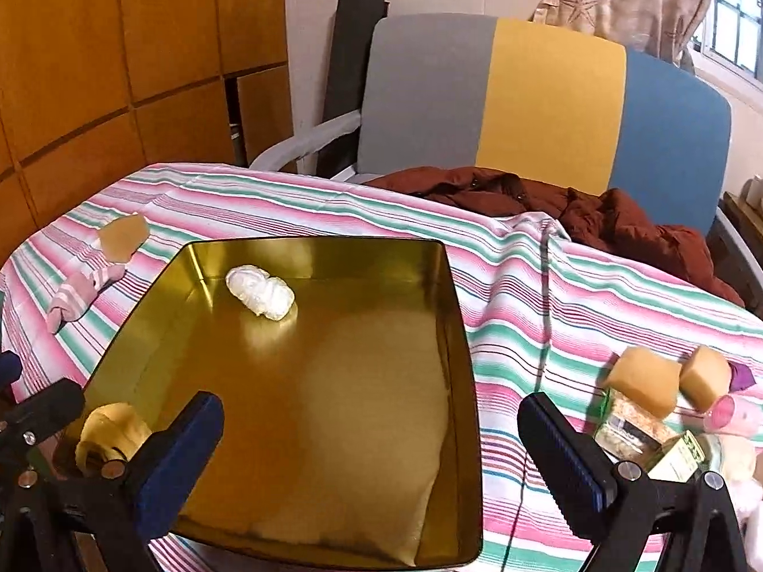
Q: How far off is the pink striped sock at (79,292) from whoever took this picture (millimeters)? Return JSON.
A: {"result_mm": 327}
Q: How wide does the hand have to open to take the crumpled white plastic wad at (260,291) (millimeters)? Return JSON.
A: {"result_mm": 38}
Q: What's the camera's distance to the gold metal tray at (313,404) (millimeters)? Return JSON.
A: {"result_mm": 246}
